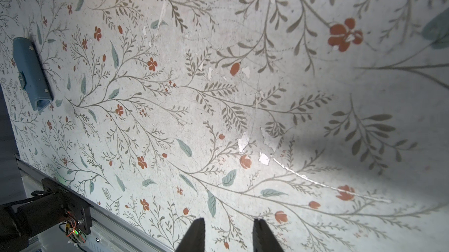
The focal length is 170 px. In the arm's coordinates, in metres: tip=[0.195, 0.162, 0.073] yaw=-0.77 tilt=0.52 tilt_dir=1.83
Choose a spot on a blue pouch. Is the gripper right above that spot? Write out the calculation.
Blue pouch: pixel (35, 77)
Spot straight below the gripper: (264, 177)
Gap right in the image ≈ -0.415 m
Gap up in the image ≈ 0.096 m
Image right, in the arm's axes = (cos(yaw), sin(yaw)) = (cos(-0.77), sin(-0.77)) = (0.718, -0.696)
Image up, in the arm's axes = (-sin(yaw), cos(yaw)) = (0.696, 0.718)
Move = gap right · image right + gap up · image up = -0.415 · (0.718, -0.696) + 0.096 · (0.696, 0.718) = (-0.231, 0.358) m
Goal = tip + move = (0.195, 0.162) + (-0.231, 0.358) = (-0.036, 0.520) m
Distance to move = √((-0.231)² + 0.358²) = 0.426 m
Lined up (within 0.02 m)? 0.426 ≥ 0.02, so no
